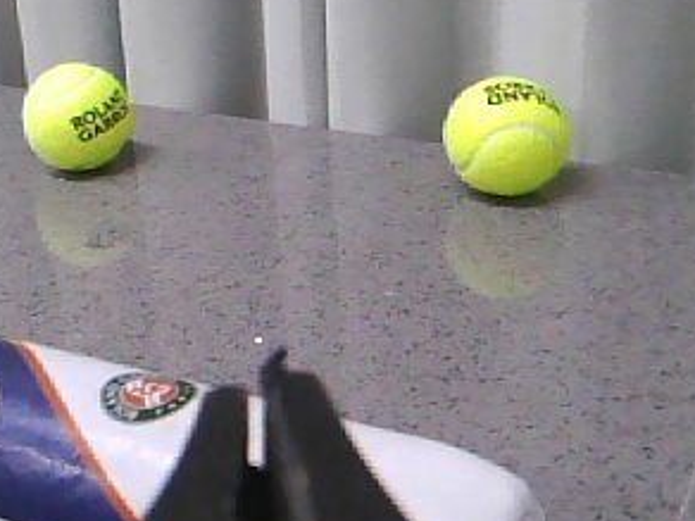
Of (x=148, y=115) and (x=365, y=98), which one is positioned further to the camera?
(x=148, y=115)

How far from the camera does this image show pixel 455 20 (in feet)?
2.432

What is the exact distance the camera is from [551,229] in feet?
2.085

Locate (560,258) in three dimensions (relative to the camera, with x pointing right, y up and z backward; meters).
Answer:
(0.106, 0.002, -0.603)

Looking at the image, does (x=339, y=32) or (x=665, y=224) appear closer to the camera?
(x=665, y=224)

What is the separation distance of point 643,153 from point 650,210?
0.270 feet

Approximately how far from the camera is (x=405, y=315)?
55.4 cm

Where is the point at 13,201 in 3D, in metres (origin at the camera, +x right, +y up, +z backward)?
(-0.200, 0.035, -0.689)

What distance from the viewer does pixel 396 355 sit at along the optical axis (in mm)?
522

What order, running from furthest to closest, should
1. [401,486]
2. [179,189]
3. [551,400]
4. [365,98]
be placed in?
[365,98] → [179,189] → [551,400] → [401,486]

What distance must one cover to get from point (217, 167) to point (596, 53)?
0.238 meters

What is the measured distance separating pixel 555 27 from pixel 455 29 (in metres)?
0.074

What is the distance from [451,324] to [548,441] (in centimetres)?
9.5

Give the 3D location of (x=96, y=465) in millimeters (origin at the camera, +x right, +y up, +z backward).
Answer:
(-73, -59, -343)

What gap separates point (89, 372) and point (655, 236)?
1.153 ft

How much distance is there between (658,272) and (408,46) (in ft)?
0.776

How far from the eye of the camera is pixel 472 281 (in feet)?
1.917

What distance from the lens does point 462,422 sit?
47.7 centimetres

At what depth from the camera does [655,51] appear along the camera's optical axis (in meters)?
0.698

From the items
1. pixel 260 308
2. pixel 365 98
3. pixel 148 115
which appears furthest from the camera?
pixel 148 115

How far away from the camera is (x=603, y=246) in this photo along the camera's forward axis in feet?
2.021

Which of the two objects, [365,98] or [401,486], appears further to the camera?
[365,98]

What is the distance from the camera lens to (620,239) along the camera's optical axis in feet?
2.038
